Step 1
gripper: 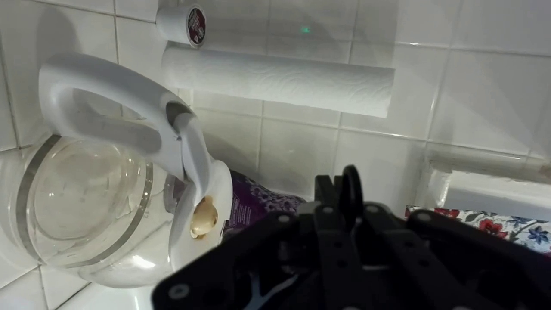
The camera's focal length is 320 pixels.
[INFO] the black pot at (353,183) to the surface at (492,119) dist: 318 millimeters
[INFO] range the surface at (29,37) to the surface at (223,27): 237 millimeters
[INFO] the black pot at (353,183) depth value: 146 millimeters
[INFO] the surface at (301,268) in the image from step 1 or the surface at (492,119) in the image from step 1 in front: the surface at (301,268) in the image from step 1
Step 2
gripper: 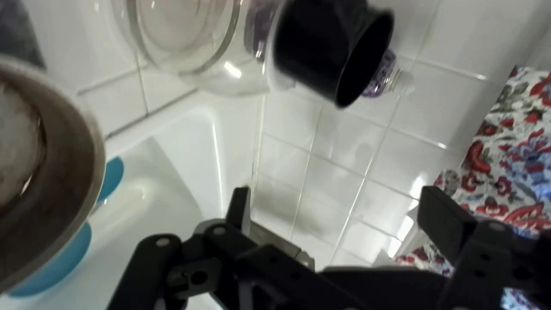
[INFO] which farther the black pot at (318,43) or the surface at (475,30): the surface at (475,30)
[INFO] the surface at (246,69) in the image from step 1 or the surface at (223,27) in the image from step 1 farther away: the surface at (223,27) in the image from step 1
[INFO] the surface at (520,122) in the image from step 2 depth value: 349 millimeters
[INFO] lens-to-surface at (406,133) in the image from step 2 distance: 484 millimeters
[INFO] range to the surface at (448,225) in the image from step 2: 134 millimeters
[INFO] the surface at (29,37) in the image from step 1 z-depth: 241 millimeters
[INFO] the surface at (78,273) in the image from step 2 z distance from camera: 613 millimeters
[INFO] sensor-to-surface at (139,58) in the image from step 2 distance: 307 millimeters
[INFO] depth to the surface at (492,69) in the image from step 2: 382 millimeters
